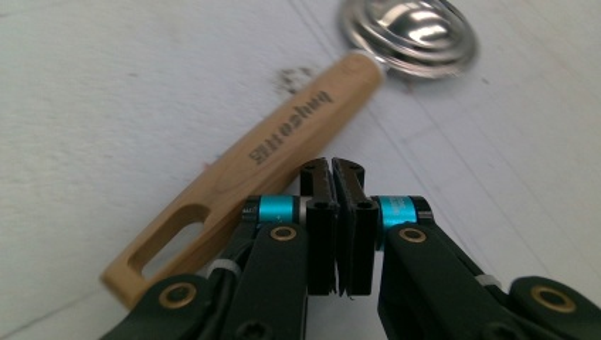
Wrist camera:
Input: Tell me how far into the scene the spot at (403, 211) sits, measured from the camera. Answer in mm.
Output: around 78 mm
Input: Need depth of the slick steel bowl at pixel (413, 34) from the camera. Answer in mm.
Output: around 156 mm
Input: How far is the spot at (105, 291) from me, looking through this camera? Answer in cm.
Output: around 9.6 cm
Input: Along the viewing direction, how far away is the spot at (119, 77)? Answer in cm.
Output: around 12.7 cm
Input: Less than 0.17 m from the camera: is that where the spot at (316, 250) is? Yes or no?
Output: yes
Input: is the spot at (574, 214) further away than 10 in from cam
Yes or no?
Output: no
